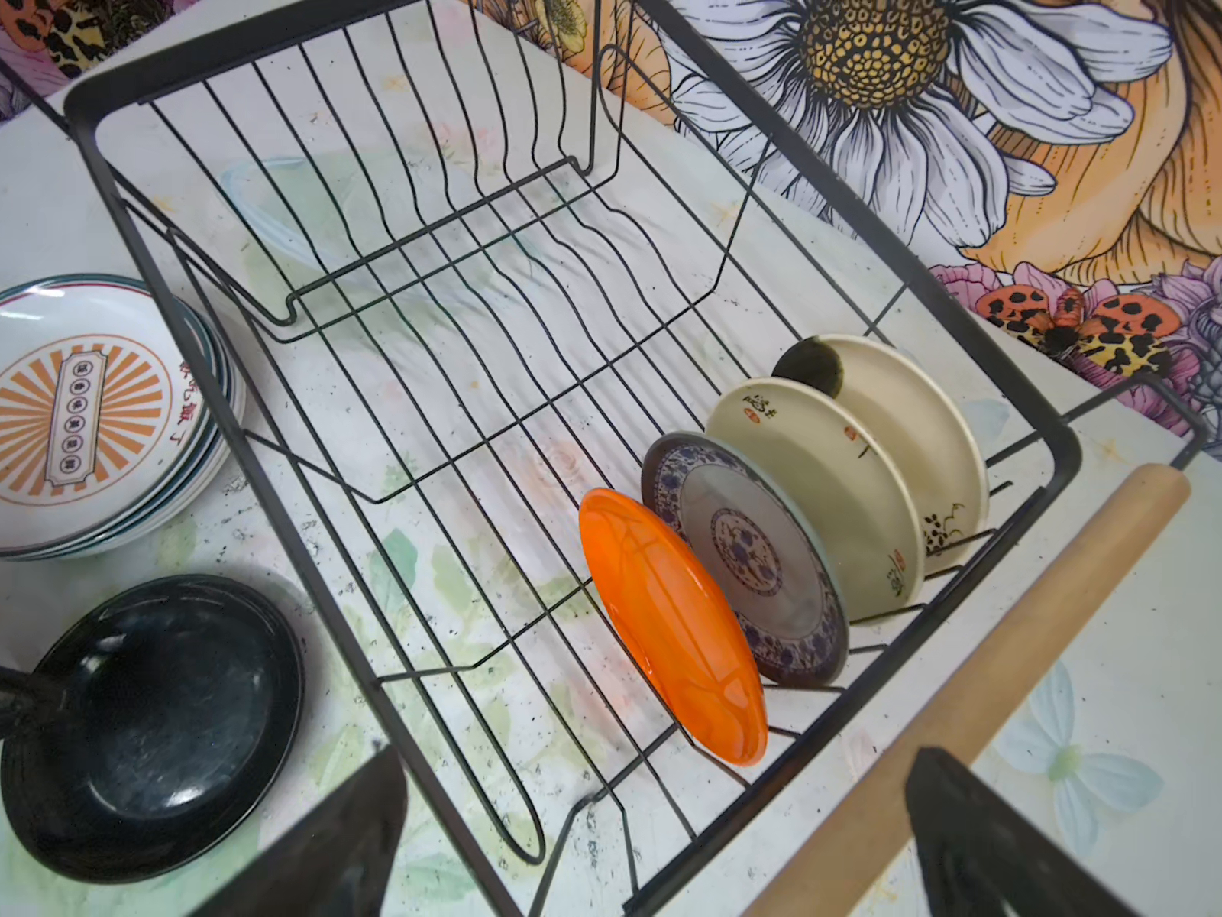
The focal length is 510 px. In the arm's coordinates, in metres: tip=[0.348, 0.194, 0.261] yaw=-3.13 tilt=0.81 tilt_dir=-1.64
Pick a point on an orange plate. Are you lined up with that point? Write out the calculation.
Orange plate: at (677, 635)
Going straight down, the gripper lands at: (619, 709)
Error right in the image ≈ 0.025 m
Error up in the image ≈ 0.035 m
Image right, in the arm's axes = (cos(yaw), sin(yaw)) = (cos(-3.13), sin(-3.13)) = (-1.000, -0.012)
Image up, in the arm's axes = (-sin(yaw), cos(yaw)) = (0.012, -1.000)
Move = error right × image right + error up × image up = 0.025 × (-1.000, -0.012) + 0.035 × (0.012, -1.000) = (-0.025, -0.035) m
New position = tip + move = (0.348, 0.194) + (-0.025, -0.035) = (0.323, 0.159) m
Distance to move = √((-0.025)² + (-0.035)²) = 0.043 m
Lined up (within 0.02 m)? 0.043 ≥ 0.02, so no
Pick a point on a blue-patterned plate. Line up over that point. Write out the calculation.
Blue-patterned plate: at (750, 556)
Going straight down, the gripper lands at: (619, 709)
Error right in the image ≈ 0.070 m
Error up in the image ≈ 0.076 m
Image right, in the arm's axes = (cos(yaw), sin(yaw)) = (cos(-3.13), sin(-3.13)) = (-1.000, -0.012)
Image up, in the arm's axes = (-sin(yaw), cos(yaw)) = (0.012, -1.000)
Move = error right × image right + error up × image up = 0.070 × (-1.000, -0.012) + 0.076 × (0.012, -1.000) = (-0.069, -0.077) m
New position = tip + move = (0.348, 0.194) + (-0.069, -0.077) = (0.279, 0.117) m
Distance to move = √((-0.069)² + (-0.077)²) = 0.103 m
Lined up already (within 0.02 m)? 0.103 ≥ 0.02, so no
